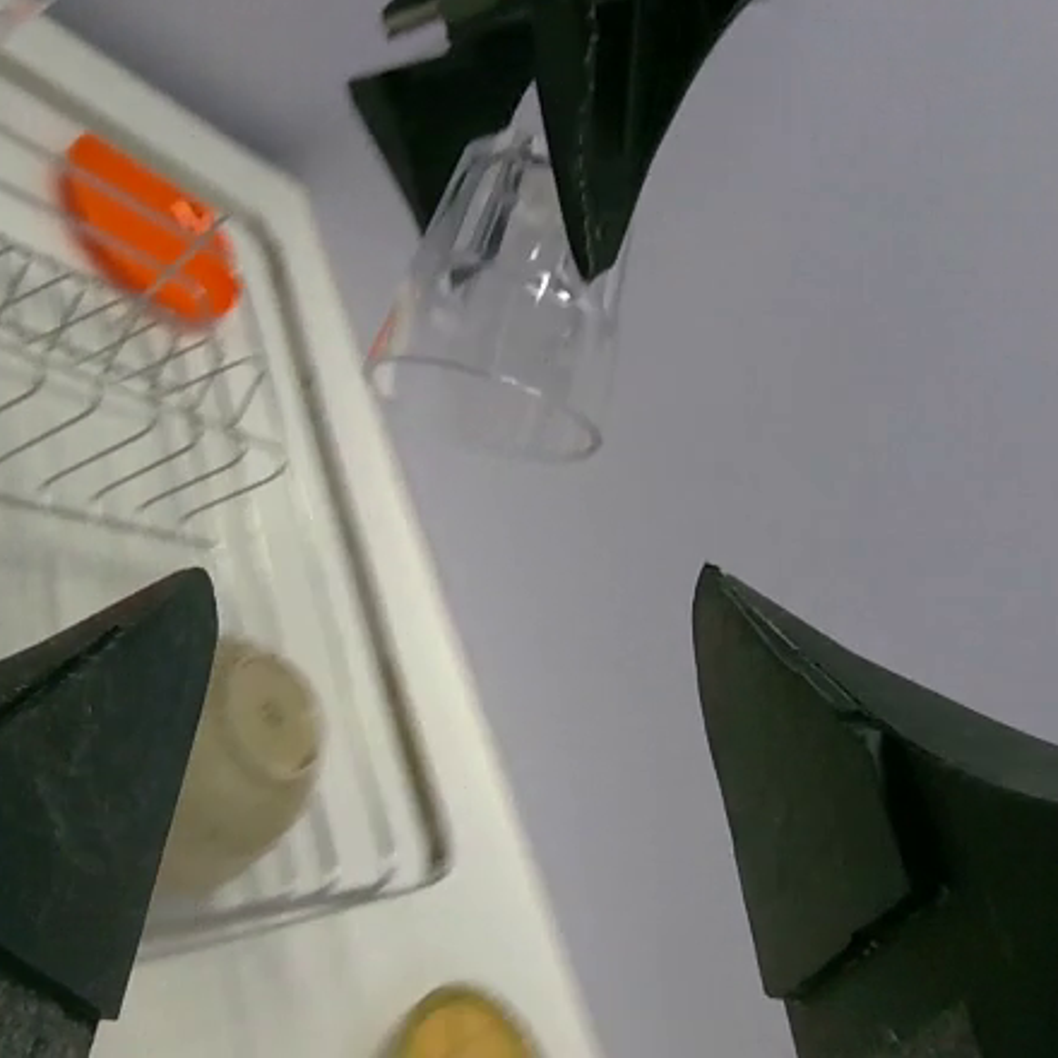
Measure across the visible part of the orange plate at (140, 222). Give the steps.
Real span ≈ 14.3 cm
Edge pixels: (60, 180), (236, 292)
Span in pixels = sqrt((236 - 60)^2 + (292 - 180)^2) = 209 px
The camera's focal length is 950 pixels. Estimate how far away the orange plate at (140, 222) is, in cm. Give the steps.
Depth = focal length * real span / span in pixels = 950 * 14.3 / 209 = 65.0 cm
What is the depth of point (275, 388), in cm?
73.6
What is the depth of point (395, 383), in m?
0.317
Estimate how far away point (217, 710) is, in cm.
39.5
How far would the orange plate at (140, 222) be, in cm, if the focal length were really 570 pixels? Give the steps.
Depth = focal length * real span / span in pixels = 570 * 14.3 / 209 = 39.0 cm
